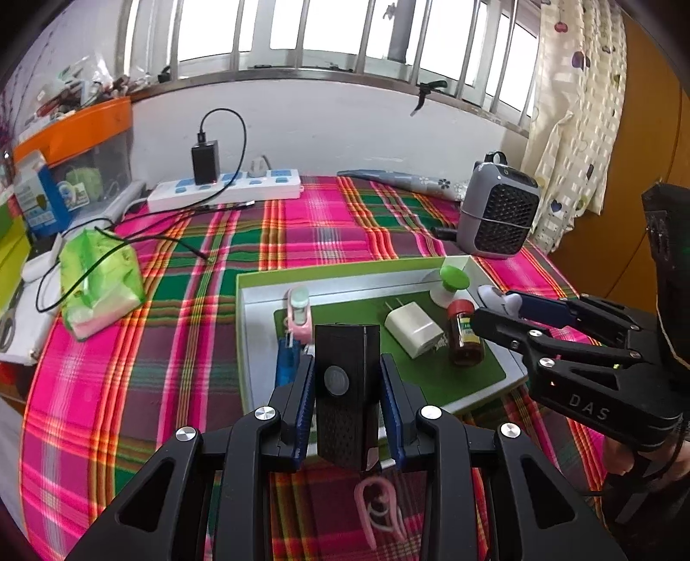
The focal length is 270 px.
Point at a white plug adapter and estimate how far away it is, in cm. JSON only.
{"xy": [408, 322], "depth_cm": 20.8}
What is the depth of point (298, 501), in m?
0.12
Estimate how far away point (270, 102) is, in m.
0.45
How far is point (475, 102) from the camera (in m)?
0.57
